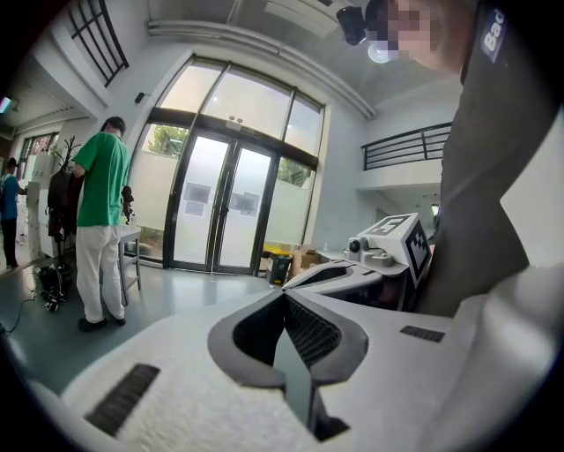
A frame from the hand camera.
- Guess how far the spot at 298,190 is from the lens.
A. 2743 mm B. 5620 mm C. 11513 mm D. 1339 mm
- A
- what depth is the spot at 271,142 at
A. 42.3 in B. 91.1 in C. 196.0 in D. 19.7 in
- B
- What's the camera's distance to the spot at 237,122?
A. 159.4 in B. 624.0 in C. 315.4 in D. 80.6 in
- D
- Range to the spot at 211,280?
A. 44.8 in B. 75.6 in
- B
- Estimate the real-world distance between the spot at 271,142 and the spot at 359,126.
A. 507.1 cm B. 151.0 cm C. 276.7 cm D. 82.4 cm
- C
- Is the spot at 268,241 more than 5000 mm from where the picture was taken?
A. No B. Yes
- A
